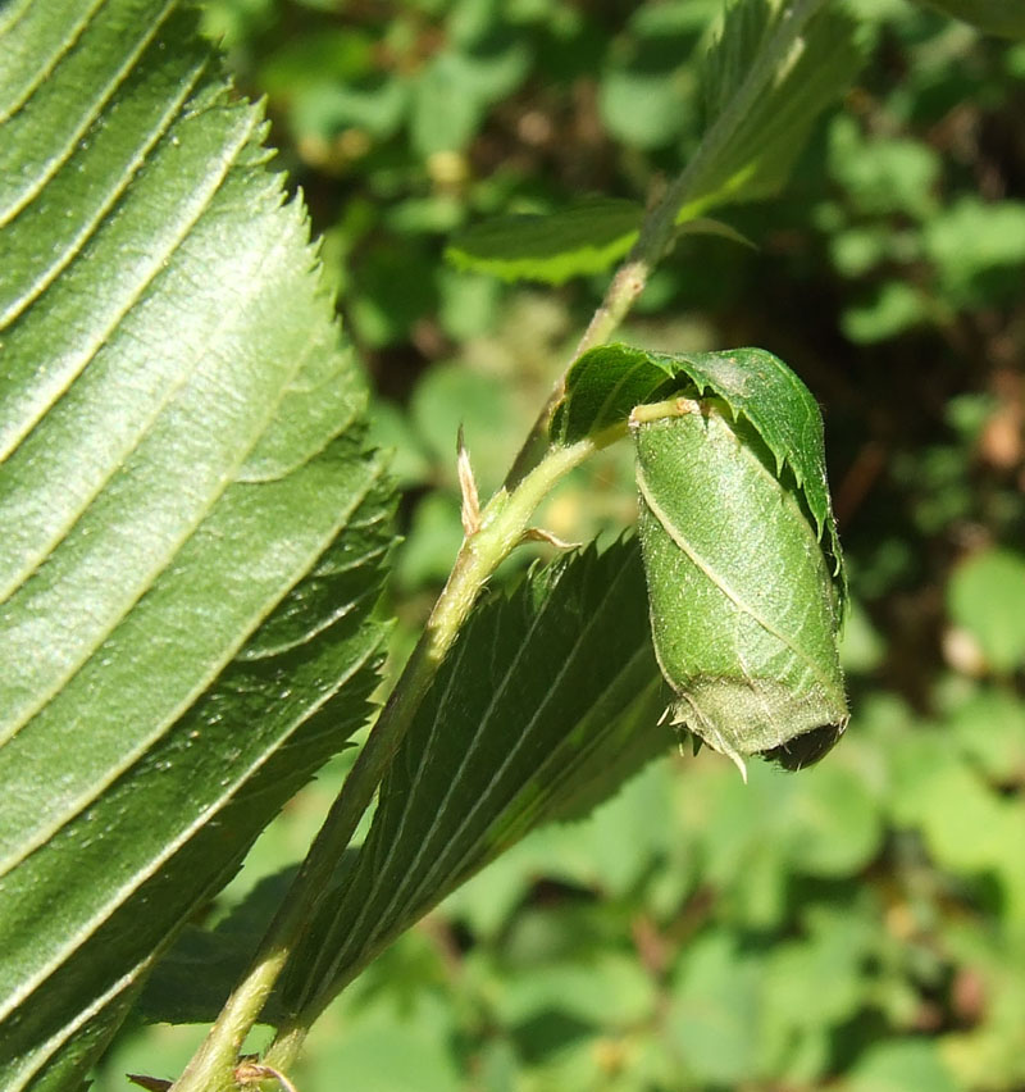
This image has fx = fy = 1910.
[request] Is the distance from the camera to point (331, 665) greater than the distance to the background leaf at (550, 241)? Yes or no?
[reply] no
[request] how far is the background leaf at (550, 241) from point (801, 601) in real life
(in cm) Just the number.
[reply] 3.8
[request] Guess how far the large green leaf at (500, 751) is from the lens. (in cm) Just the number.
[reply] 8.9
